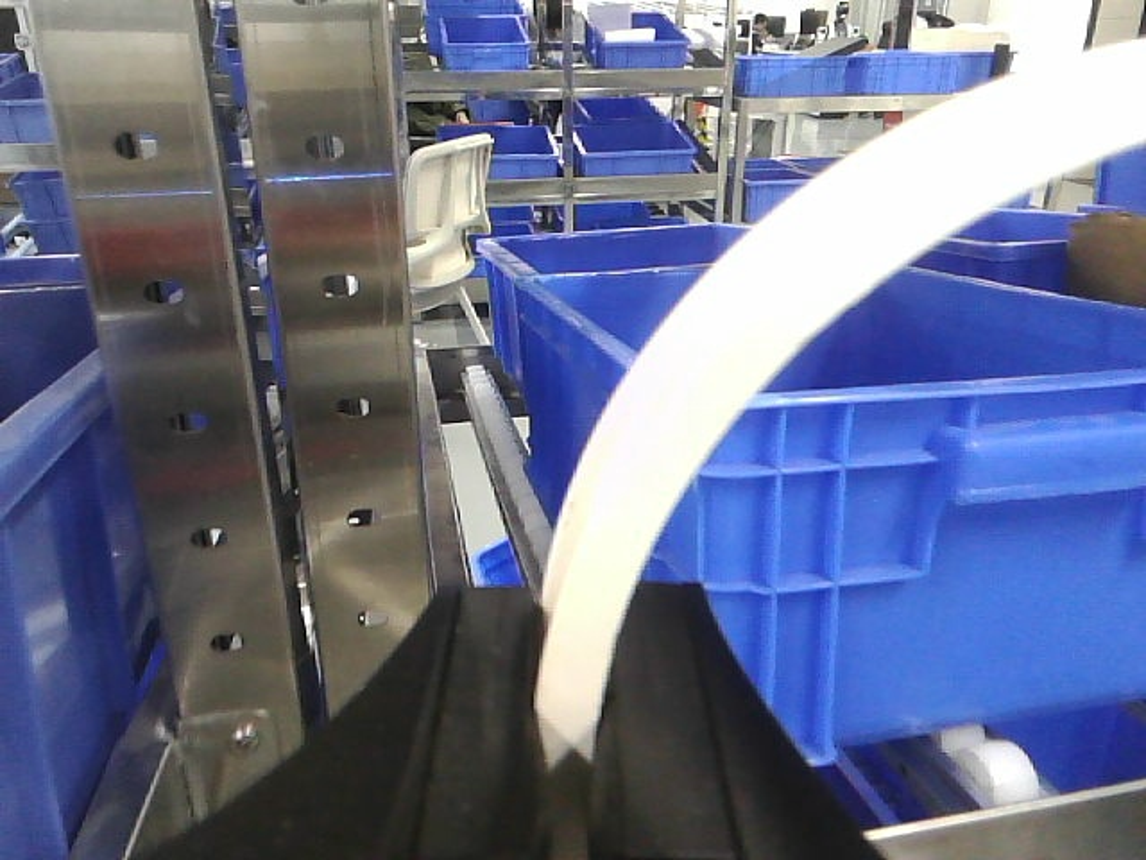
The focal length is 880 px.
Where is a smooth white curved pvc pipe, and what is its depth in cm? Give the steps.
Location: (769, 305)
Edge pixels: (546, 625), (1055, 63)
Span in pixels = √((1055 − 546)² + (625 − 63)²) = 758 px
Real span ≈ 7.4 cm
Distance = focal length × real span / span in pixels = 880 × 7.4 / 758 = 8.6 cm
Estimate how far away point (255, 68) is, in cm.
28.7
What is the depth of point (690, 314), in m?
0.093
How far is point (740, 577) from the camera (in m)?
0.350
